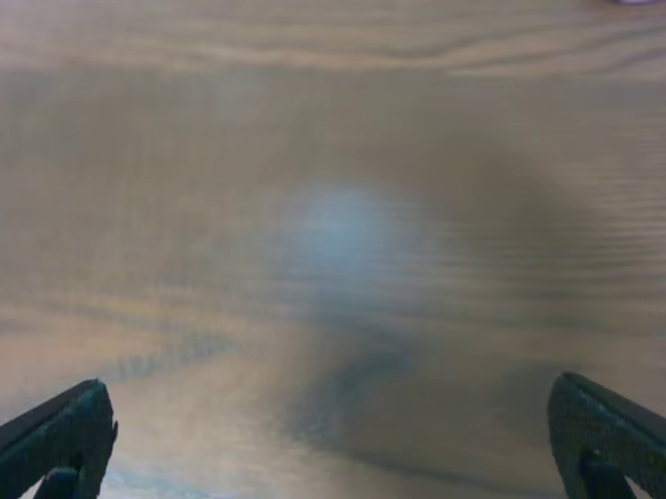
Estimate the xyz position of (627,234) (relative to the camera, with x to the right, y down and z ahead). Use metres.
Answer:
(0.150, -0.007, 0.232)

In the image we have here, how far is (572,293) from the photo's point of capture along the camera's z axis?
0.219m

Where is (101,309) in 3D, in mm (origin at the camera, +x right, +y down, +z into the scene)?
(-112, 29, 215)

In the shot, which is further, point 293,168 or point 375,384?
point 293,168

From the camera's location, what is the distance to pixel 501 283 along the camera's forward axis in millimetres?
221

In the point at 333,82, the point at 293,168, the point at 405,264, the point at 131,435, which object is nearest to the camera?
the point at 131,435

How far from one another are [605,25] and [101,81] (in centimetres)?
33.3

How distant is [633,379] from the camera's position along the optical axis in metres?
0.201

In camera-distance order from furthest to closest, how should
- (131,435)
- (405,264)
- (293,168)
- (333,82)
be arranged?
1. (333,82)
2. (293,168)
3. (405,264)
4. (131,435)

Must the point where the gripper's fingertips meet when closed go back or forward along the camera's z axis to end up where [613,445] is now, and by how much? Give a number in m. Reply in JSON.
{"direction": "back", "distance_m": 0.020}

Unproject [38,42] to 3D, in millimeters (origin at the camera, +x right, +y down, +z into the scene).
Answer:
(-202, -142, 299)

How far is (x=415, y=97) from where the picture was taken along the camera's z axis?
27.4 cm

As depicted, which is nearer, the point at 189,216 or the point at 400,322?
the point at 400,322

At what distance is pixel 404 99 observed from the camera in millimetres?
274

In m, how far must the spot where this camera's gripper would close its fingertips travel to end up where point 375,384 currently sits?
0.110

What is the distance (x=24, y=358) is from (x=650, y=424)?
23.6 cm

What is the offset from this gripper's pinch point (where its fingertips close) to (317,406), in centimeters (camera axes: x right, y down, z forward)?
(-0.4, 3.4, 10.1)

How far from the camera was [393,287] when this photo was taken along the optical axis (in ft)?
0.723

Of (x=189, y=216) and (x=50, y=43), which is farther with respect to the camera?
(x=50, y=43)

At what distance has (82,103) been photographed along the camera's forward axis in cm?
27.4

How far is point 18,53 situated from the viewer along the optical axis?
0.966 feet

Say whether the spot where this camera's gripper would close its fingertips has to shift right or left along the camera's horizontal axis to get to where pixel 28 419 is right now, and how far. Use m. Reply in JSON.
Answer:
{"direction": "left", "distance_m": 0.048}

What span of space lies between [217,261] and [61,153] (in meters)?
0.122

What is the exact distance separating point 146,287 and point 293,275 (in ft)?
0.240

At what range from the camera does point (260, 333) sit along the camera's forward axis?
0.210m

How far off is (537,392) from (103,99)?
0.956 ft

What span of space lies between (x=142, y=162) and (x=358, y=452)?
19.2 cm
